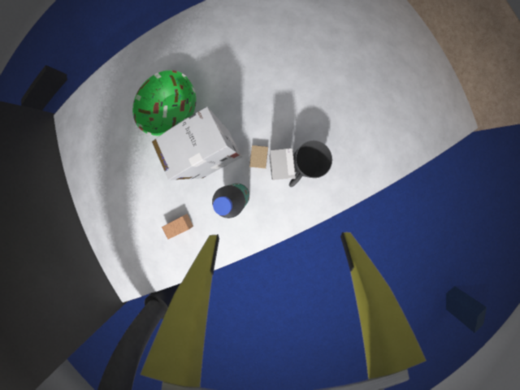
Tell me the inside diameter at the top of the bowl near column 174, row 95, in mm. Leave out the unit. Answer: 159
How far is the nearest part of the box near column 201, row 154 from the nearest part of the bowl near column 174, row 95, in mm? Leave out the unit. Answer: 48
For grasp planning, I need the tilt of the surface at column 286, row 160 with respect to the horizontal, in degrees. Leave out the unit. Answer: 0
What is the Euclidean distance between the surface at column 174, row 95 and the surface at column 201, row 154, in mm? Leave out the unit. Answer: 306
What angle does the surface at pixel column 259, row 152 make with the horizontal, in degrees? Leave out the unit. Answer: 0
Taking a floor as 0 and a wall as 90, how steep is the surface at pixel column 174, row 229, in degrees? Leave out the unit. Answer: 0
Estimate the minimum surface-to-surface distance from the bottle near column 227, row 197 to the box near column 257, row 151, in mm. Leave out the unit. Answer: 46
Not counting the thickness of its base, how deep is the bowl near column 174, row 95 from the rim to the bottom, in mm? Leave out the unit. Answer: 72
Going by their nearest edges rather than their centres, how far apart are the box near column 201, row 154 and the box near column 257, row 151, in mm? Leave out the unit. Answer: 22
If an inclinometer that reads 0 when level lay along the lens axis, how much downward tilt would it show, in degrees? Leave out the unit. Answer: 84
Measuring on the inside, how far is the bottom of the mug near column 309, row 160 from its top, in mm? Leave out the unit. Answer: 94
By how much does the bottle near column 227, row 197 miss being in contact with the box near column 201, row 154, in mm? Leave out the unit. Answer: 47
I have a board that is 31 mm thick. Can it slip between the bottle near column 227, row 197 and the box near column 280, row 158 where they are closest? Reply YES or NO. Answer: YES
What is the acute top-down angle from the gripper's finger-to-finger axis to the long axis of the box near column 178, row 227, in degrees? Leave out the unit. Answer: 25
